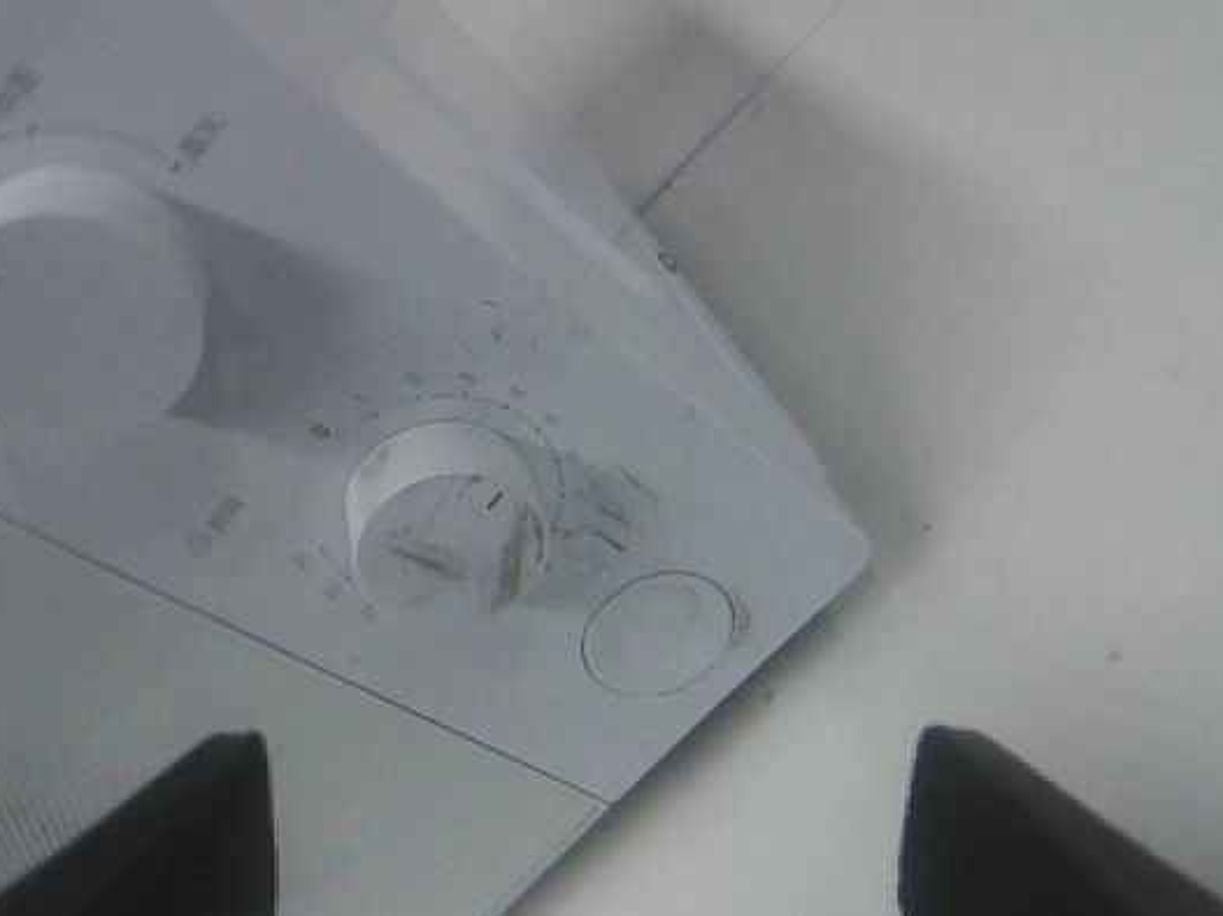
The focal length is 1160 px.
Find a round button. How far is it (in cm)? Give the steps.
Pixel: (659, 633)
Edge pixels: (596, 682), (720, 589)
Size in pixels = √((720 - 596)² + (682 - 589)²) = 155 px
Real size ≈ 3.6 cm
Distance from the camera = focal length · real size / size in pixels = 1160 · 3.6 / 155 = 26.9 cm
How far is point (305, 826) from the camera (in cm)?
26.9
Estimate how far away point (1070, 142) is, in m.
0.32
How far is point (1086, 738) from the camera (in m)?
0.23
